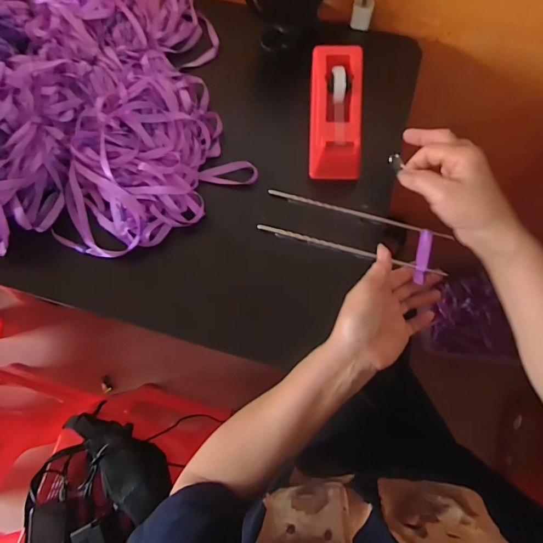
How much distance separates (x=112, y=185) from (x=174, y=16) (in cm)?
30.9

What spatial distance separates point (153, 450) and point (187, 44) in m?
0.644

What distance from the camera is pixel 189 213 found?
18.81 inches

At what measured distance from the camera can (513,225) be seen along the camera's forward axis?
35.7cm

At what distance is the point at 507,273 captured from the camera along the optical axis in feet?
1.222

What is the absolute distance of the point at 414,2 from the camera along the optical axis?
0.553 metres

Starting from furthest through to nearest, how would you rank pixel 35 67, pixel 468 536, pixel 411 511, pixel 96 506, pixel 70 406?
1. pixel 70 406
2. pixel 96 506
3. pixel 35 67
4. pixel 411 511
5. pixel 468 536

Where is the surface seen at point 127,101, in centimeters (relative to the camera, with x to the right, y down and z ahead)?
(-17.5, -20.7, 48.5)

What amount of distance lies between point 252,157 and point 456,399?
0.885 meters

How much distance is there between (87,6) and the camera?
52.5 centimetres

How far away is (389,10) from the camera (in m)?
0.570

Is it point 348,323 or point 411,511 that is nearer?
point 411,511

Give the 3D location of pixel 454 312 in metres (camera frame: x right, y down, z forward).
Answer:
(0.526, 0.117, 1.143)

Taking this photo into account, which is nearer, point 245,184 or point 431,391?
point 245,184

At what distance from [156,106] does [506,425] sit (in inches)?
43.38

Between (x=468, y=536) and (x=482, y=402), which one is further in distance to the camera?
(x=482, y=402)

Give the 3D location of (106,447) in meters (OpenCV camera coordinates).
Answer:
(-0.269, 0.288, 0.650)

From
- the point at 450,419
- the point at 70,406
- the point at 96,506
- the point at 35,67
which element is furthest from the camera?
the point at 450,419

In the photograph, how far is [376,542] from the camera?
0.966ft

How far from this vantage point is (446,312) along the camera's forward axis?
1148 mm

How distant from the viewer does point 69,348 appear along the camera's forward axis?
140.2 cm

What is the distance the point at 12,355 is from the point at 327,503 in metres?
1.347

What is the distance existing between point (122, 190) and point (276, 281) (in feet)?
0.713
